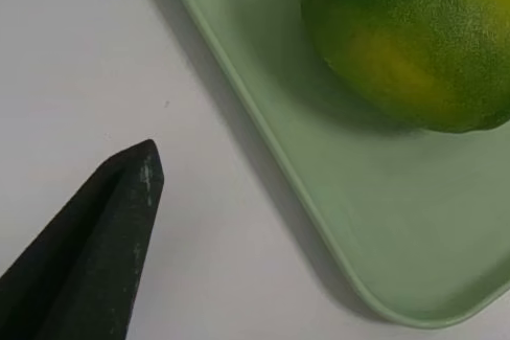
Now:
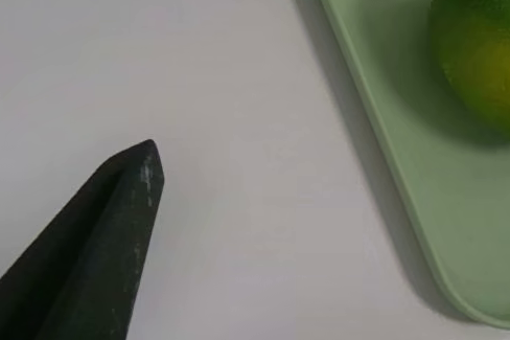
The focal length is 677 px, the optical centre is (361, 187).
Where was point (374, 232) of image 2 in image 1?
[278, 246]
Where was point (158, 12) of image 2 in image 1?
out of view
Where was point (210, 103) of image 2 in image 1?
[72, 135]
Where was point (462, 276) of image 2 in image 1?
[380, 278]
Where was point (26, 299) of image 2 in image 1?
on the gripper
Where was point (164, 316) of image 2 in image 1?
out of view
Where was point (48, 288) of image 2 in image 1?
on the gripper
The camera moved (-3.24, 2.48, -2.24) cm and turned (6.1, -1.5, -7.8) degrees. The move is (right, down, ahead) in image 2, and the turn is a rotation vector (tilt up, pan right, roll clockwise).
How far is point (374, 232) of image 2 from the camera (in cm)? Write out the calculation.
Same point in image 1: (278, 246)
Lens distortion: small
Corrected for the turn = (278, 246) rotated by (-6.1, 1.5, 7.8) degrees = (283, 308)
Shift in x = 283 - 374 = -91 px
Pixels from centre = 283 - 361 = -78 px
Depth = (focal length × move right - pixels from centre × move ahead) / shift = (677 × (-3.24) - (-78) × (-2.24)) / (-91) = (-2193.48 - 174.72) / (-91) = -2368.2 / (-91) = 26.0 cm
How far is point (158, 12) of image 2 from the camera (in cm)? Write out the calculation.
Same point in image 1: out of view, so can't triangulate
Depth by eye ≈ 24.6 cm
